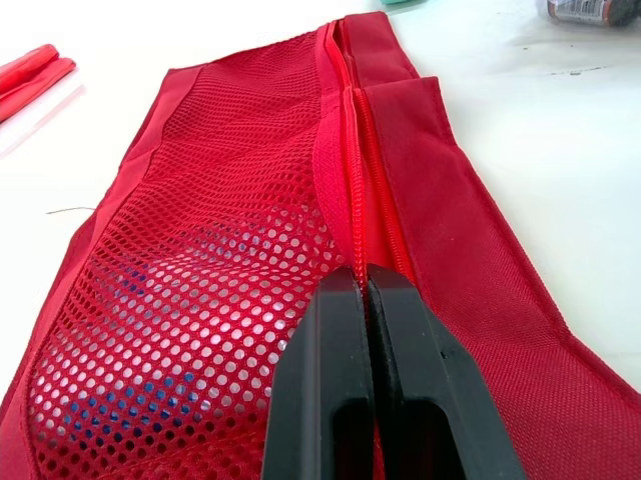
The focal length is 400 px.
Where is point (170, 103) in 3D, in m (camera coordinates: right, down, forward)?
(-0.095, -0.085, 0.243)

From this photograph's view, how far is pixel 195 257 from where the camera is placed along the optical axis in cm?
12.9

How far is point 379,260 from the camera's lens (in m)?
0.11

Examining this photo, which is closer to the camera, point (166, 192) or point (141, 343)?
point (141, 343)

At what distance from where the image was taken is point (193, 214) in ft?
0.49

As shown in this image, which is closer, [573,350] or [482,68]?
[573,350]

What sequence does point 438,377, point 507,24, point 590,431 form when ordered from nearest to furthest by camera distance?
point 438,377, point 590,431, point 507,24

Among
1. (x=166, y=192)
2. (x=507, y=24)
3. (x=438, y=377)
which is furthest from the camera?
(x=507, y=24)

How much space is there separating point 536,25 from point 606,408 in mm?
209

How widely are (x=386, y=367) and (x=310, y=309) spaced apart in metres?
0.02

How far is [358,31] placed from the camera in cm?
23.3

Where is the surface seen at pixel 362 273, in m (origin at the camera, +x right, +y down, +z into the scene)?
(0.009, 0.008, 0.093)

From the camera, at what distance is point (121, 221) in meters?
0.16

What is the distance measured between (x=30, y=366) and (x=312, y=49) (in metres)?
0.20

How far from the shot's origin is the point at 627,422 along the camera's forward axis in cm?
8.4

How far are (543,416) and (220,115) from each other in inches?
7.44

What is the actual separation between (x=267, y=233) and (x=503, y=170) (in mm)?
90

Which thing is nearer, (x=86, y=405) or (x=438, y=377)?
(x=438, y=377)

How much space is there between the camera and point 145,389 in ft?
0.34

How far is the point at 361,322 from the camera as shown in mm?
69

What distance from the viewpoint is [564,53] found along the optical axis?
190 mm

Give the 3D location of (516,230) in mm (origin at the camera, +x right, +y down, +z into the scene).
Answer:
(62, -3, 125)

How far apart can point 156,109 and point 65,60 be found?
302mm
